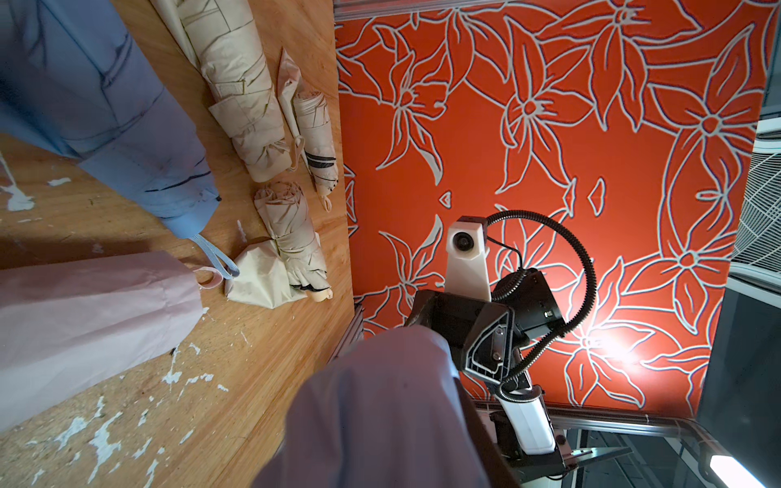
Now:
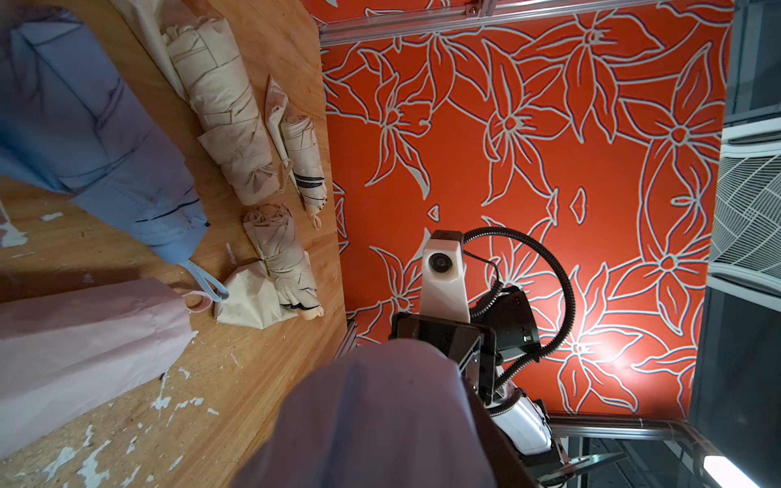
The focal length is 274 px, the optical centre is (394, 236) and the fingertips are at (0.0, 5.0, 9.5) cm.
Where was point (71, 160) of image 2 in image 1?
[77, 121]
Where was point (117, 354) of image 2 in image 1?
[127, 327]
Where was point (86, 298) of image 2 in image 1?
[95, 268]
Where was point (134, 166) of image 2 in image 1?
[144, 131]
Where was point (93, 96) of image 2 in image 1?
[100, 51]
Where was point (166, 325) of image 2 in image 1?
[176, 299]
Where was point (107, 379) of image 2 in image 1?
[118, 351]
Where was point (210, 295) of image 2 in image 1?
[221, 271]
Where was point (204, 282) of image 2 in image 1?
[215, 258]
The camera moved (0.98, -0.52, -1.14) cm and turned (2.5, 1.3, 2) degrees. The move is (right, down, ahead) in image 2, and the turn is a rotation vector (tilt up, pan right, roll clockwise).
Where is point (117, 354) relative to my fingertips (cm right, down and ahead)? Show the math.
Same point in image 1: (127, 327)
Lens distortion: small
Corrected for the turn = (127, 327) rotated by (-2.5, -1.3, -2) degrees = (114, 353)
Parallax in x = 114 − 117 = -3 px, too small to triangulate
Depth by eye ≈ 16.9 cm
Right of the camera ≈ -17.2 cm
Down from the camera ≈ 6.9 cm
Offset = (right, down, depth) − fingertips = (-17.2, 6.9, 16.9) − (0.0, 5.0, 9.5) = (-17.2, 1.9, 7.4) cm
Between the fingers? no
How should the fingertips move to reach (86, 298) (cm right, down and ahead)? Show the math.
Same point in image 1: (95, 268)
Lens distortion: small
Corrected for the turn = (95, 268) rotated by (-2.5, -1.3, -2) degrees = (80, 292)
Parallax in x = 80 − 86 = -6 px, too small to triangulate
Depth by eye ≈ 16.9 cm
Right of the camera ≈ -19.1 cm
Down from the camera ≈ 3.6 cm
Offset = (right, down, depth) − fingertips = (-19.1, 3.6, 16.9) − (0.0, 5.0, 9.5) = (-19.1, -1.4, 7.4) cm
Between the fingers? no
